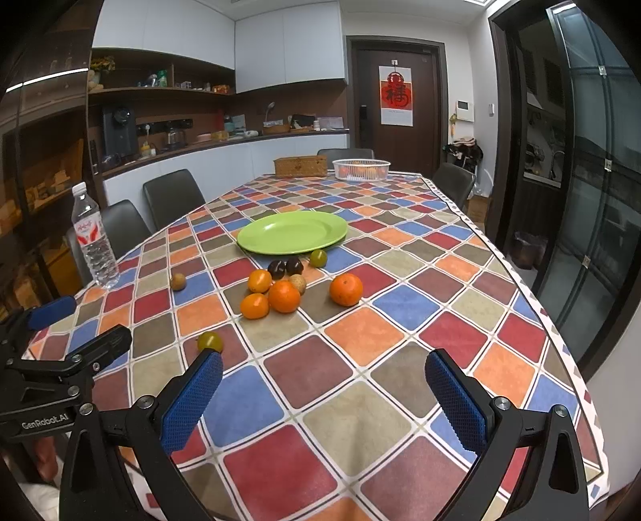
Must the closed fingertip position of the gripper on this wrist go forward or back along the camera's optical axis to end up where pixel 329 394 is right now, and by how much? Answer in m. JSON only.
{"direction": "forward", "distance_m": 0.072}

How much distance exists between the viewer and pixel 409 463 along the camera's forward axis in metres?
0.14

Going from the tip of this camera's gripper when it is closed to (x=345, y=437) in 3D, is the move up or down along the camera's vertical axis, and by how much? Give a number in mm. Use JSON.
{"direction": "down", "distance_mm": 90}

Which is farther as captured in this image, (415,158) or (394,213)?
(415,158)

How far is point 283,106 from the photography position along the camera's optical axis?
78.68 inches

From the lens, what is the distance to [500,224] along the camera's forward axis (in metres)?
1.67

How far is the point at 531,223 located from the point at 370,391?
2307mm

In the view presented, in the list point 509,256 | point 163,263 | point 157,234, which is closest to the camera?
point 163,263

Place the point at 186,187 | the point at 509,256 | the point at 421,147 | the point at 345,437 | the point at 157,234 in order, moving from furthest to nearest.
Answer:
the point at 421,147, the point at 509,256, the point at 186,187, the point at 157,234, the point at 345,437

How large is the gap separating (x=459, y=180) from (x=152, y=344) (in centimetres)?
93.3

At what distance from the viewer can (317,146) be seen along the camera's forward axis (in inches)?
77.13

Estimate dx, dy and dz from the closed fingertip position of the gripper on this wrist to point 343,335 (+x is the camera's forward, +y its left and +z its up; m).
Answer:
(0.134, -0.019, -0.027)

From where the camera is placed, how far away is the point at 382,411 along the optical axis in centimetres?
18.3

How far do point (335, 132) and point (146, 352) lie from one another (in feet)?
7.03

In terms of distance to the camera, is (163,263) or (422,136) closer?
(163,263)

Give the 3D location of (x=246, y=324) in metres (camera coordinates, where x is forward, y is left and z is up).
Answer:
(0.281, 0.093, -0.058)

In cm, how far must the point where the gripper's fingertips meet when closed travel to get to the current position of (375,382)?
11.1

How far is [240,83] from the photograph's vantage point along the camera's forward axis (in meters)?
1.67

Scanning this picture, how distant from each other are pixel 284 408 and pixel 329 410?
0.04 m

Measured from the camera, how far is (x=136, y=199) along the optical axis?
920mm

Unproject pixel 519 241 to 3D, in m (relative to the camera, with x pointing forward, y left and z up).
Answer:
(1.621, -1.678, 0.296)

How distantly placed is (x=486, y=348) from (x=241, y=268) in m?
0.38

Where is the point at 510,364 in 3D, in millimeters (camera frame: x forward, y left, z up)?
(201, -203, -96)

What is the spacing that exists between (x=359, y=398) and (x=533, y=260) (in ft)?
7.65

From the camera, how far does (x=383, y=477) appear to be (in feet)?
0.43

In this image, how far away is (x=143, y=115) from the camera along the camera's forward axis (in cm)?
111.5

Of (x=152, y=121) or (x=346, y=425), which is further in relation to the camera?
(x=152, y=121)
